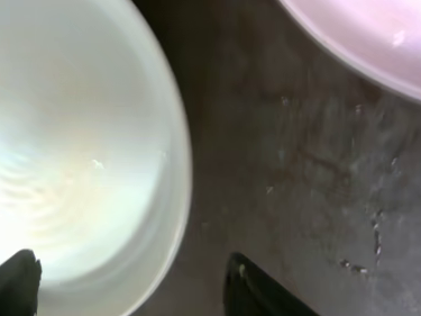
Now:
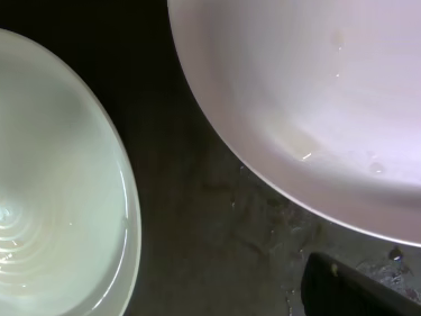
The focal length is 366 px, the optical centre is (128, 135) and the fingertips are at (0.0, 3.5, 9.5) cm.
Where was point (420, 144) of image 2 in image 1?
out of view
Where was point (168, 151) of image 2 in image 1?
[215, 54]
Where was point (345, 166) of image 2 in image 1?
out of view
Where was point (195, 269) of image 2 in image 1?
[254, 199]
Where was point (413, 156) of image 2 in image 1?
out of view
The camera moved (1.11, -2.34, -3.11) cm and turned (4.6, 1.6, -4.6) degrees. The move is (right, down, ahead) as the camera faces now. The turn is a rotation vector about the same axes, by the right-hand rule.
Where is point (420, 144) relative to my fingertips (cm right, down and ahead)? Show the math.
In image 1: out of view, so can't triangulate
Depth ~ 13.3 cm
Right of the camera ~ 10.8 cm
Down from the camera ~ 0.3 cm
Offset = (right, down, depth) - fingertips = (10.8, 0.3, 13.3) - (0.0, 3.5, 9.5) = (10.8, -3.2, 3.8) cm
Between the fingers? no
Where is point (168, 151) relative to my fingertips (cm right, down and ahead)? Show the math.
In image 1: (215, 54)
Lens distortion: small
With the camera's turn undone = (215, 54) rotated by (-4.6, -1.6, 4.6) degrees = (208, 91)
Shift in y = 91 - 151 = -60 px
Pixels from centre = 91 - 135 = -44 px
Depth = (focal length * move down - pixels from centre * move ahead) / shift = (366 * (-2.34) - (-44) * (-3.11)) / (-60) = (-856.44 - 136.84) / (-60) = -993.28 / (-60) = 16.6 cm
Right of the camera = (x - centre x) * depth / focal length = (168 - 128) * 16.6 / 366 = 1.8 cm
Down from the camera = (y - centre y) * depth / focal length = (151 - 135) * 16.6 / 366 = 0.7 cm
Offset = (right, down, depth) - fingertips = (1.8, 0.7, 16.6) - (0.0, 3.5, 9.5) = (1.8, -2.8, 7.1) cm
Between the fingers? no
